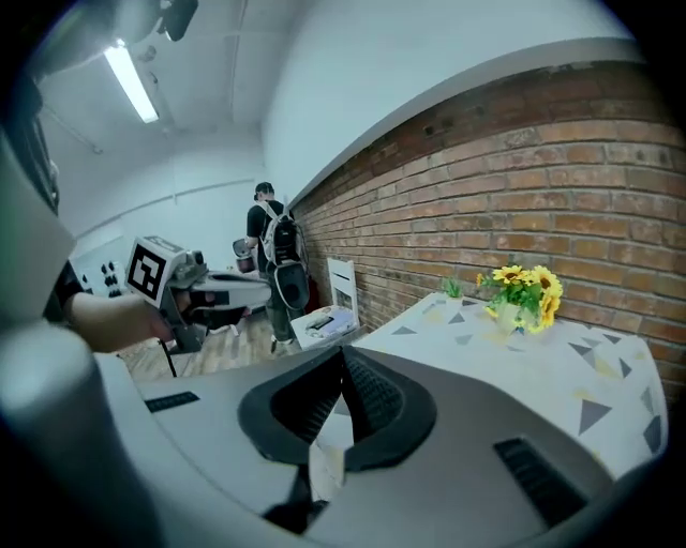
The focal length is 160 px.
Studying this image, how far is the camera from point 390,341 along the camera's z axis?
410 millimetres

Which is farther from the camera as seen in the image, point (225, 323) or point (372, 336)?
point (372, 336)

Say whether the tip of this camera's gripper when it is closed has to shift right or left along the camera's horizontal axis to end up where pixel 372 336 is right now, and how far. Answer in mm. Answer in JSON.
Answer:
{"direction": "right", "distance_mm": 87}

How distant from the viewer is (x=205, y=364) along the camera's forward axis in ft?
4.299

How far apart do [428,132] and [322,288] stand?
5.229 ft

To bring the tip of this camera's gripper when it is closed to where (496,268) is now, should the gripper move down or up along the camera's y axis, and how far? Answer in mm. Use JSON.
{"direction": "up", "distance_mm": 57}

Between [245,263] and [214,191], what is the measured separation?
3.905 feet

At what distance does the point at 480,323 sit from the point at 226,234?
2.796m

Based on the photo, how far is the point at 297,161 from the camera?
1.113m

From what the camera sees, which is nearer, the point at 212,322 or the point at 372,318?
the point at 212,322

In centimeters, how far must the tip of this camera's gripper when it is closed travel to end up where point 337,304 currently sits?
129.8

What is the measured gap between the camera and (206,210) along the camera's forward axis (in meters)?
1.849

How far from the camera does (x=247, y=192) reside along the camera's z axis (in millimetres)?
2124

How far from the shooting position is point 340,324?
1076mm

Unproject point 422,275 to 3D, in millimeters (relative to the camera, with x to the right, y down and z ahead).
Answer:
(338, 27, 664)

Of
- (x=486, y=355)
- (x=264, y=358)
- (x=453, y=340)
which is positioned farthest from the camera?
(x=264, y=358)

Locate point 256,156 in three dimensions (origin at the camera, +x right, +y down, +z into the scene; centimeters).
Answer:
(-138.5, -177.7, 208.0)

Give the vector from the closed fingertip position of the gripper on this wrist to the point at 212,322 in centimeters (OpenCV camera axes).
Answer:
(-17.2, 2.0, 7.3)

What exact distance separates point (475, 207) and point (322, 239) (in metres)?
1.197

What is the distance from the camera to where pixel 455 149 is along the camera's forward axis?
398 millimetres

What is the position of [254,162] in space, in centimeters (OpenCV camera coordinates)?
(-140.7, -167.9, 208.4)

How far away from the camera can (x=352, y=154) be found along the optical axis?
71.6cm

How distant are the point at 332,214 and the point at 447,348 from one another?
107.7 cm

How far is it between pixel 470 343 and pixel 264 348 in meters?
1.857

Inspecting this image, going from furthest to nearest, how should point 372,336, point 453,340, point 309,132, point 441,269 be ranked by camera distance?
point 309,132 > point 441,269 > point 372,336 > point 453,340

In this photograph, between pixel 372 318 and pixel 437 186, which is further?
pixel 372 318

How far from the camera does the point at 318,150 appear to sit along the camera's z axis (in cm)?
81.8
